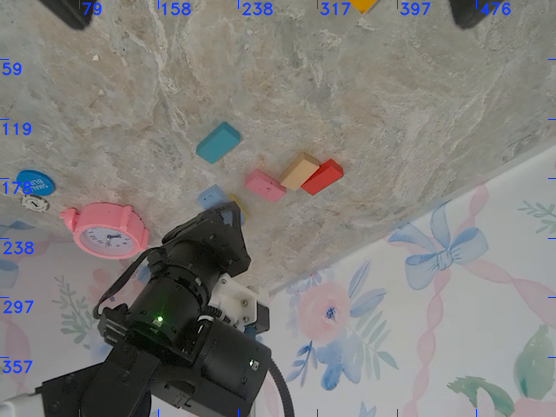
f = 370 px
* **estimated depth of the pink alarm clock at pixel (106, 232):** 61.4 centimeters
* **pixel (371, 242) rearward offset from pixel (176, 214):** 10.0 centimeters
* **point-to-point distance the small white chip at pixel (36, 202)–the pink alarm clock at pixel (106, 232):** 11.6 centimeters
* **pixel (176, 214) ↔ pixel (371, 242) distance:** 37.5 centimeters
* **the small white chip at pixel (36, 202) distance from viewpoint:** 59.0 centimeters
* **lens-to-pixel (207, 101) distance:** 45.9 centimeters
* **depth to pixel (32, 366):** 60.2 centimeters
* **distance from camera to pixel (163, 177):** 55.7 centimeters
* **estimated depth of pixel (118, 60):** 41.4 centimeters
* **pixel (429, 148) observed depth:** 53.3 centimeters
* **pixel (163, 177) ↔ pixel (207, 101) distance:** 15.2 centimeters
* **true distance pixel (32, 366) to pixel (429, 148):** 71.0 centimeters
